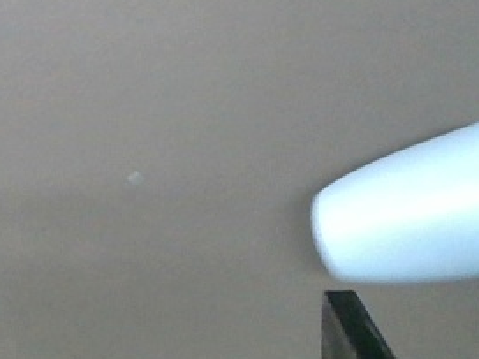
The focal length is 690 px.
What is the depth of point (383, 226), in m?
0.37
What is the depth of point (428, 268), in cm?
36.4
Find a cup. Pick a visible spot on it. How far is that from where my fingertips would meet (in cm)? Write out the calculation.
Where the fingertips would meet: at (126, 337), depth ≈ 16.4 cm
Cup: at (439, 212), depth ≈ 34.7 cm
Forward = object depth - fingertip depth = 34.7 - 16.4 = 18.3 cm
Right of the fingertips ≈ 14.8 cm
Down from the fingertips ≈ 0.5 cm
Total distance = sqrt(forward^2 + right^2 + down^2) = sqrt(18.3^2 + 14.8^2 + 0.5^2) = 23.5 cm
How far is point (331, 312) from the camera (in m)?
0.14
